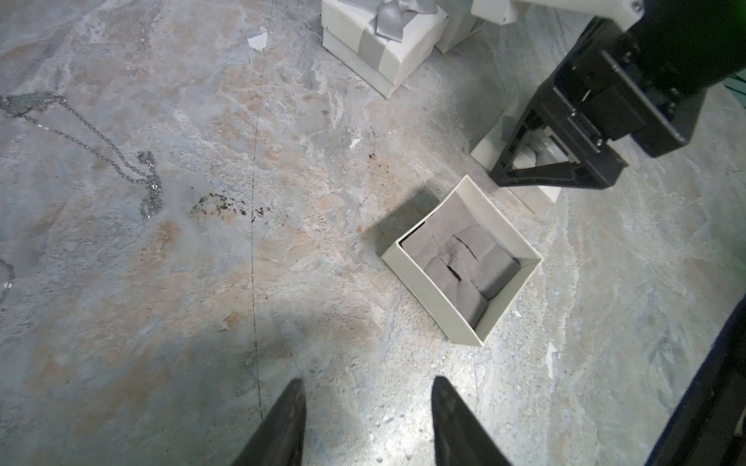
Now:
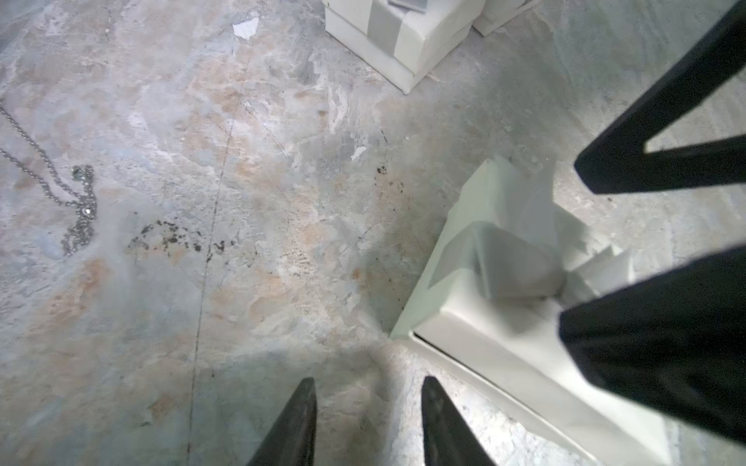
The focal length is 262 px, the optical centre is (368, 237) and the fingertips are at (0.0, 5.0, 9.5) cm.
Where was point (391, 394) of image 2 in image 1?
[387, 305]
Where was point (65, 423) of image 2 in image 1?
[166, 332]
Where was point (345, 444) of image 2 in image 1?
[360, 336]
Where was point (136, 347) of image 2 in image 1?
[208, 281]
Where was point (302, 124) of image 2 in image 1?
[311, 121]
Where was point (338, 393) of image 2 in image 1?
[352, 306]
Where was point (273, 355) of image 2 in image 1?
[307, 284]
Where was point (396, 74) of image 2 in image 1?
[379, 83]
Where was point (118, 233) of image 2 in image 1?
[181, 203]
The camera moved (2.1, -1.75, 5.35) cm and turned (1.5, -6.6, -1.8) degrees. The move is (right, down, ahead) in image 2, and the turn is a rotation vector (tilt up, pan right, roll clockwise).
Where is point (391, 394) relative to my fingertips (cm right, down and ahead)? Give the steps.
Match in image 1: (387, 305)
Lens distortion: small
Corrected for the turn = (387, 305) rotated by (-1.5, 6.6, 1.8) degrees = (416, 315)
Parallax in y = 315 - 394 = -79 px
Pixels from centre = 315 - 237 = 78 px
Depth = (focal length * move down - pixels from centre * move ahead) / parallax = (262 * (-1.75) - 78 * 5.35) / (-79) = (-458.5 - 417.3) / (-79) = -875.8 / (-79) = 11.1 cm
Right of the camera ~ 1.0 cm
Down from the camera ~ 6.2 cm
Offset = (right, down, depth) - fingertips = (1.0, 6.2, 11.1) - (0.0, 5.0, 9.5) = (1.0, 1.2, 1.6) cm
Would closing now pinch that exact spot? maybe
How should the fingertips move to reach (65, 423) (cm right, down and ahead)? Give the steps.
Match in image 1: (166, 332)
Lens distortion: small
Corrected for the turn = (166, 332) rotated by (-1.5, 6.6, 1.8) degrees = (206, 327)
Parallax in x = 206 - 65 = 141 px
Pixels from centre = 206 - 368 = -162 px
Depth = (focal length * move right - pixels from centre * move ahead) / parallax = (262 * 2.1 - (-162) * 5.35) / 141 = (550.2 - (-866.7)) / 141 = 1416.9 / 141 = 10.0 cm
Right of the camera ~ -11.7 cm
Down from the camera ~ 6.7 cm
Offset = (right, down, depth) - fingertips = (-11.7, 6.7, 10.0) - (0.0, 5.0, 9.5) = (-11.7, 1.7, 0.5) cm
Would closing now pinch that exact spot? no
